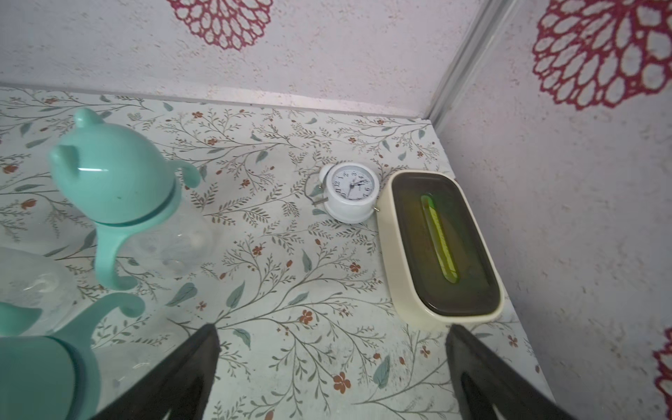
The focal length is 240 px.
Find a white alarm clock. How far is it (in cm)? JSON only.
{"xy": [351, 186], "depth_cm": 36.4}
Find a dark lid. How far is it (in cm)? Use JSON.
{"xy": [467, 296], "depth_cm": 26.5}
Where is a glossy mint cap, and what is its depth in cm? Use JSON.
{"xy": [113, 174], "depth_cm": 16.0}
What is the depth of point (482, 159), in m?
0.446
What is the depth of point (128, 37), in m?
0.404
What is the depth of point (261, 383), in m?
0.250
